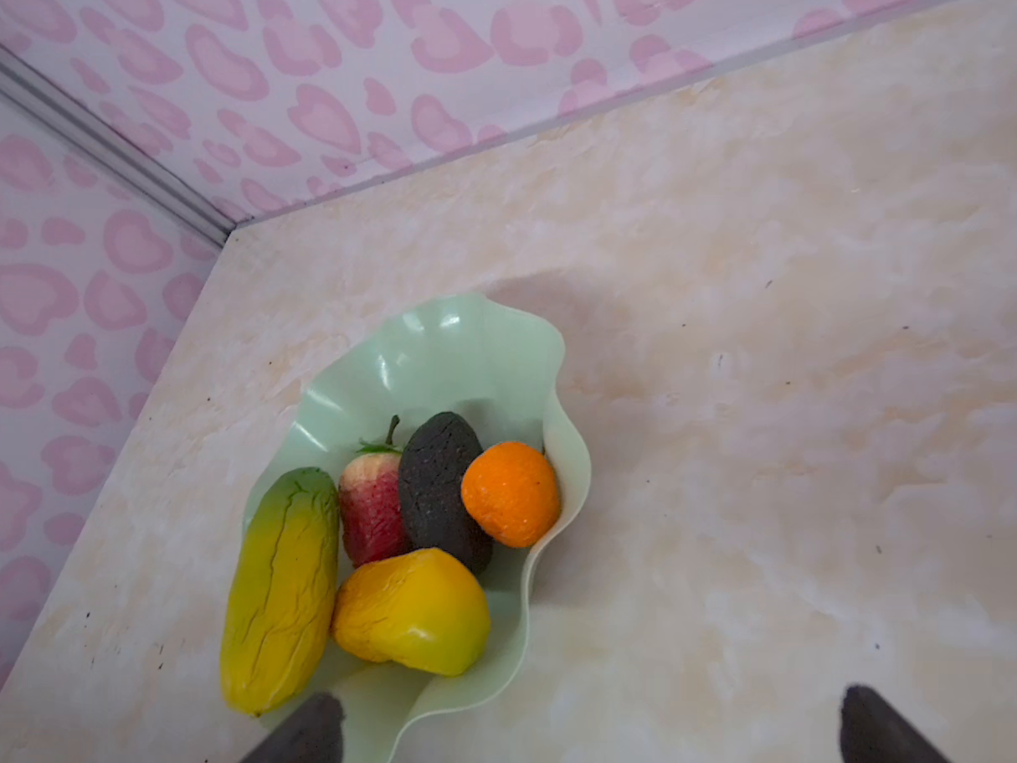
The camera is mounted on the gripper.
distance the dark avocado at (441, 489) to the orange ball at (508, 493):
4.7cm.
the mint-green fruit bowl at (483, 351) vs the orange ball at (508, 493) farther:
The mint-green fruit bowl.
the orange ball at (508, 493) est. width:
4.7cm.
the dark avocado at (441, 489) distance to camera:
29.3cm.
